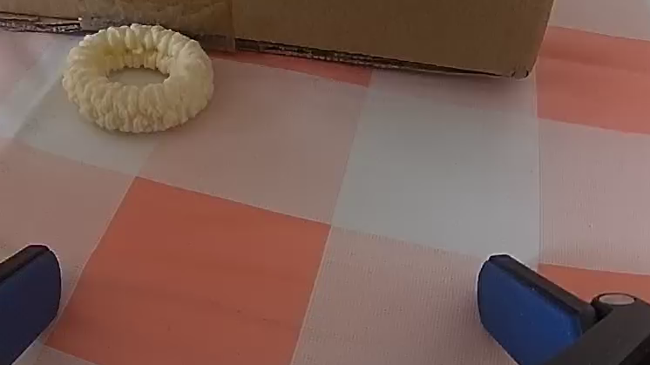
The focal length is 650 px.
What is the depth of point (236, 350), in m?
0.142
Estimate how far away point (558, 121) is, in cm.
19.5
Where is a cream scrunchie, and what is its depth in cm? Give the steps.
Position in the image: (116, 105)
Edges: (62, 78), (213, 78)
Apparent span = 213 - 62 = 151 px
True span: about 4.7 cm
Distance from the camera = focal length * true span / apparent span = 650 * 4.7 / 151 = 20.2 cm
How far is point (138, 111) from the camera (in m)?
0.188
